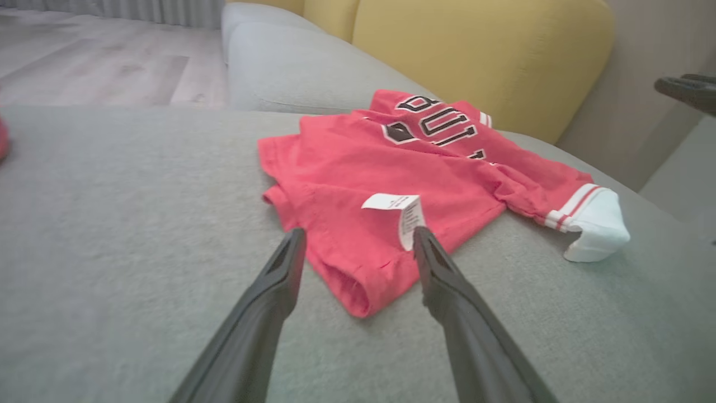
Question: From the camera, how far is point <434, 261>? (Unit: cm) Reply in plain English.
Answer: In camera coordinates, point <434, 261> has a depth of 8.5 centimeters.

Question: Camera-to-point <356, 200> range? (Unit: cm) Reply in plain English.
Answer: Looking through the camera, point <356, 200> is about 20.0 centimeters away.

Question: Please determine how far apart point <150, 242> and point <434, 261> are. (Unit: cm) Reply in plain English.
Answer: distance from point <150, 242> to point <434, 261> is roughly 16.3 centimeters

Question: Range to point <288, 331>? (Unit: cm) Reply in plain English.
Answer: The distance from the camera to point <288, 331> is 13.9 centimeters.

